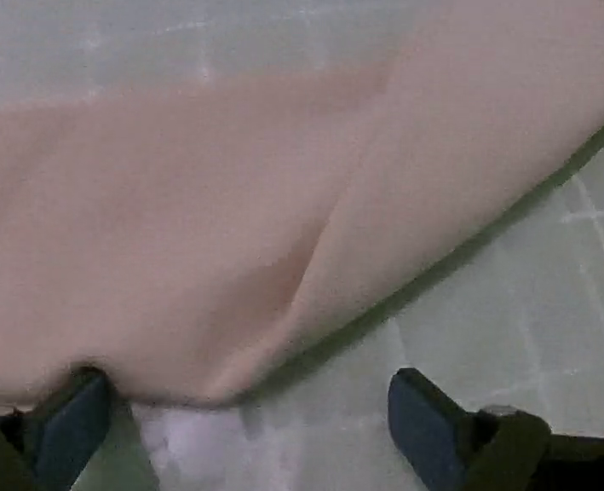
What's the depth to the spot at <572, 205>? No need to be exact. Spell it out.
Twenty centimetres.
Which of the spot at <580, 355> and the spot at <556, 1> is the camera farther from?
The spot at <556, 1>.
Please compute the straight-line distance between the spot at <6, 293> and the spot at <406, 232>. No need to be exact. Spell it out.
Twelve centimetres.
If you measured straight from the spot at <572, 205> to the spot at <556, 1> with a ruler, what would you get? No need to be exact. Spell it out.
Ten centimetres.
